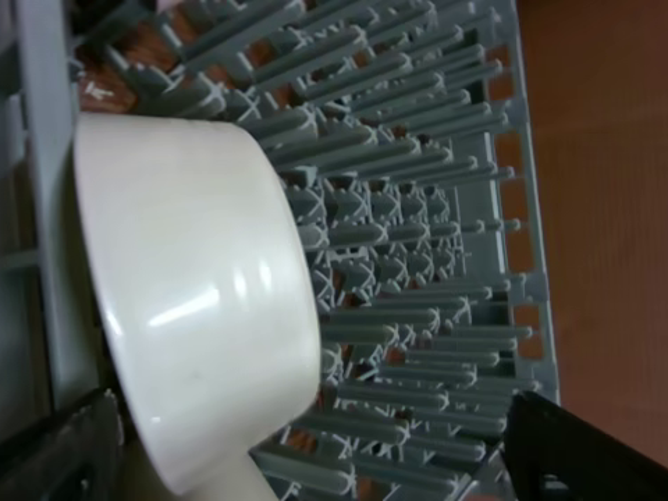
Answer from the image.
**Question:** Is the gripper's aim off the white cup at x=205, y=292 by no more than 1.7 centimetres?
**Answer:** No

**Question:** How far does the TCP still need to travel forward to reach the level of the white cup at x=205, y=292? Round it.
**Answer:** Roughly 2 centimetres

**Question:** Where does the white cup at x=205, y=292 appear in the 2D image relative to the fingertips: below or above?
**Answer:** Above

